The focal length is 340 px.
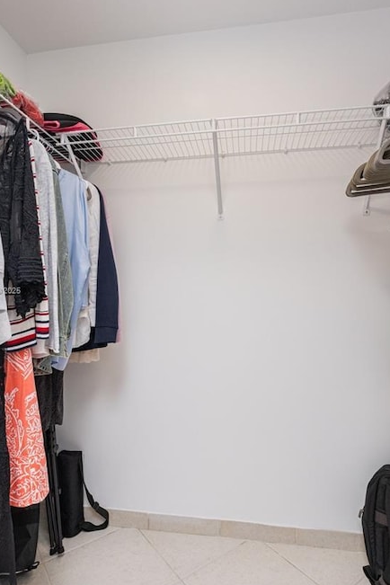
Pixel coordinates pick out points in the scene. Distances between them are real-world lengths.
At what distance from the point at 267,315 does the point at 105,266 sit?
30.5 inches

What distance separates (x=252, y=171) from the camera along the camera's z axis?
158cm

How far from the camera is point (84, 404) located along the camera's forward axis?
5.74 feet

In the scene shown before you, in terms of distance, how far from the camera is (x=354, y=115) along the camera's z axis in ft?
4.91

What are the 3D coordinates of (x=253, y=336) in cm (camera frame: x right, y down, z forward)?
(28, 21, 162)

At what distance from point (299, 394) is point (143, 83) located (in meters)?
1.68

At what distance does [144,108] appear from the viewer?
65.0 inches

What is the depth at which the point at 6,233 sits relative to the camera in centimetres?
90

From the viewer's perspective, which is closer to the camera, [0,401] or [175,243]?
[0,401]

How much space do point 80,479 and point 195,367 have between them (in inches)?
31.1

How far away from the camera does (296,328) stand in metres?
1.58

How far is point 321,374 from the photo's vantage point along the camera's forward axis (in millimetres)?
1571

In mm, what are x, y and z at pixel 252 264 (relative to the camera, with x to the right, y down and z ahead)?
(269, -133, 1600)

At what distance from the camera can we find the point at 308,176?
5.09 ft

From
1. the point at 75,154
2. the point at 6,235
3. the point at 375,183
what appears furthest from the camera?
the point at 75,154

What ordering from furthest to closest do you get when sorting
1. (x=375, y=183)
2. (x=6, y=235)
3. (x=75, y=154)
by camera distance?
(x=75, y=154)
(x=375, y=183)
(x=6, y=235)

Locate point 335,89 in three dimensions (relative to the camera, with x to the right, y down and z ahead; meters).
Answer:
(0.63, -0.92, 1.53)

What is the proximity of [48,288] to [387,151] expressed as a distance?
121cm

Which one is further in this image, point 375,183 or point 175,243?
point 175,243

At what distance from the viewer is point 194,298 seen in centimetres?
165

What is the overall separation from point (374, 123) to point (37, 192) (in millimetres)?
1423

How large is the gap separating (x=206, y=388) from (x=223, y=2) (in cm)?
174
